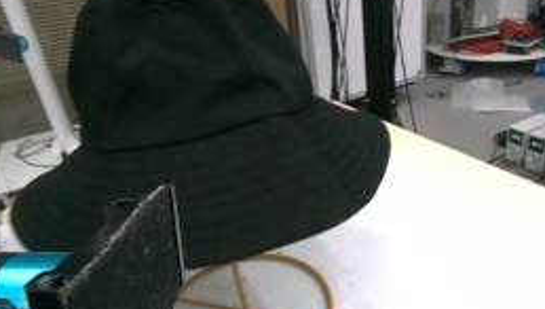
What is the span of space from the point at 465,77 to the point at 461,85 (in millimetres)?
197

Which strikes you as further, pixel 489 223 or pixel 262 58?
pixel 489 223

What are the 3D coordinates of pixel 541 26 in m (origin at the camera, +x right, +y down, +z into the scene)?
(1.780, -0.847, 2.923)

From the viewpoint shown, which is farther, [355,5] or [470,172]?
[355,5]

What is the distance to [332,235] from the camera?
1.612 ft

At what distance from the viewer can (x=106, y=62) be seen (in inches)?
10.06

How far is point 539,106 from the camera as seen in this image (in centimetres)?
229.8

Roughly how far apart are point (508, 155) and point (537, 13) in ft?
5.992

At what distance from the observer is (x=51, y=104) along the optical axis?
2.277 m

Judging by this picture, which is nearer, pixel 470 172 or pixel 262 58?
pixel 262 58

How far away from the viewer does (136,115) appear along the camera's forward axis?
0.256 meters

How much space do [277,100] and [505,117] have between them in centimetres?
232.2

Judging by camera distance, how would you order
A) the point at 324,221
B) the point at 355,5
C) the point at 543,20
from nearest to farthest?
the point at 324,221 → the point at 355,5 → the point at 543,20

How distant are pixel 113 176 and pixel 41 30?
2.492 m

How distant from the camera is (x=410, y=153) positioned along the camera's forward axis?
63.7cm

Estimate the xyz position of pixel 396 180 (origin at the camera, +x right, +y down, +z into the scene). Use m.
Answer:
(0.159, 0.034, 0.575)

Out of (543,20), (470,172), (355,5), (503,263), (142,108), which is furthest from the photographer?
(543,20)

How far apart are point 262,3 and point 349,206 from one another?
149 mm

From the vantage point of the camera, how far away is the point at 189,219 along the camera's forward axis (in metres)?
0.232

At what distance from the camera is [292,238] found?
0.735 ft

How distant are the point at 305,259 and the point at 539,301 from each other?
0.715 feet

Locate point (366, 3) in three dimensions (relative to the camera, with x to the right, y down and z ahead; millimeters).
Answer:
(323, -511, 1574)

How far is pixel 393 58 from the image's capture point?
1.626 metres
